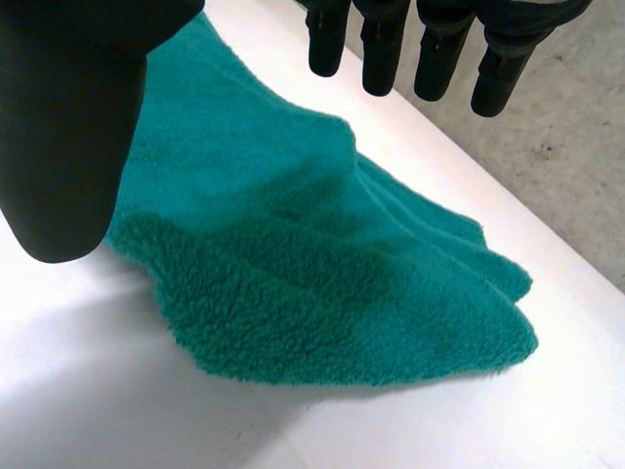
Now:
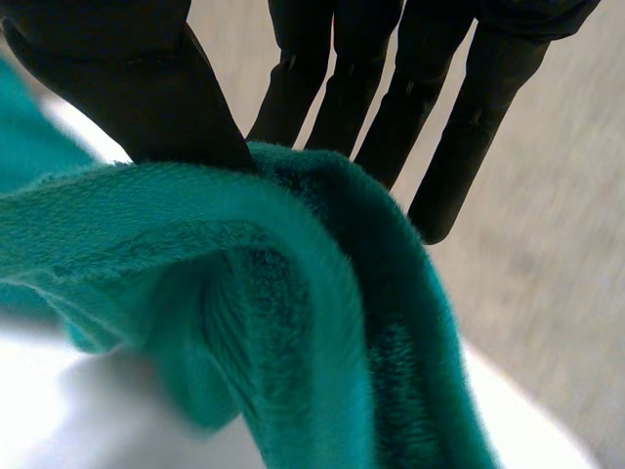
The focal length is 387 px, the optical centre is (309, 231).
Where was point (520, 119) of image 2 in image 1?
out of view
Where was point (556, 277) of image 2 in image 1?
out of view
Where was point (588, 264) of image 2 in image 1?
out of view
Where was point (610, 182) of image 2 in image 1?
out of view
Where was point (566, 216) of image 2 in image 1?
out of view
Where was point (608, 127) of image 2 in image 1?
out of view
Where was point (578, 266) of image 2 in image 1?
out of view
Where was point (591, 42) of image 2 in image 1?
out of view
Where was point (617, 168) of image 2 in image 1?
out of view
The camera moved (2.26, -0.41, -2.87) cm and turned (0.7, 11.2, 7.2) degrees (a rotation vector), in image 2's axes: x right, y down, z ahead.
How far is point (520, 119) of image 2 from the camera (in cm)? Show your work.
In image 1: out of view, so can't triangulate
Depth ≈ 54.5 cm
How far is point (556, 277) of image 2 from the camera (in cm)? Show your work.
In image 1: out of view, so can't triangulate
Depth ≈ 59.0 cm
